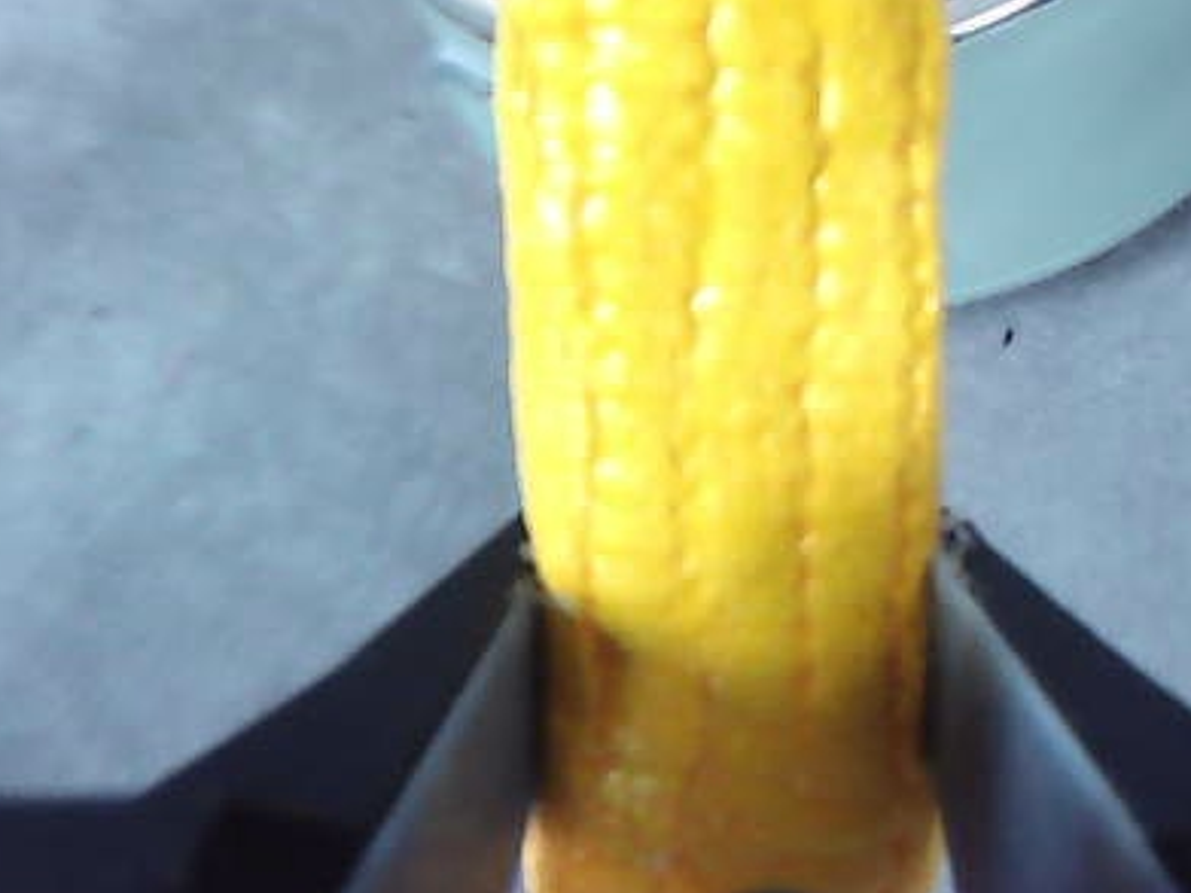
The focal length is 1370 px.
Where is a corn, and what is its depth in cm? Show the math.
Position in the image: (720, 56)
Endpoints: (513, 286), (939, 286)
Size in the image = 939 - 513 = 426 px
True size ≈ 3.3 cm
Distance = focal length * true size / size in the image = 1370 * 3.3 / 426 = 10.6 cm
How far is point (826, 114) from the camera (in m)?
0.104
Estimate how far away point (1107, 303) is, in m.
0.367
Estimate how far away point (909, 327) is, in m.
0.107
